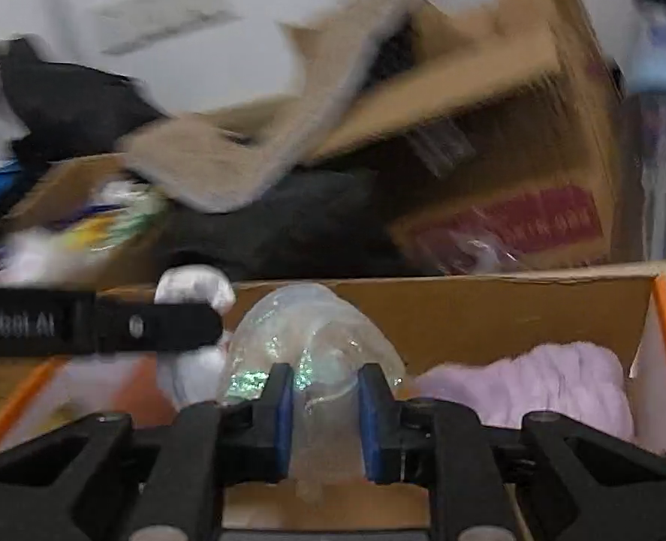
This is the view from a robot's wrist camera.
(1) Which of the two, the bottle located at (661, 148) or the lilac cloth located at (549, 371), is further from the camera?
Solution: the bottle
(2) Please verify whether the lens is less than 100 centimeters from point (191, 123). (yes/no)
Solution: yes
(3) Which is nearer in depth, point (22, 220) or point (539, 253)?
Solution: point (539, 253)
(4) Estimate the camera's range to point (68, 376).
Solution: approx. 30.7 centimeters
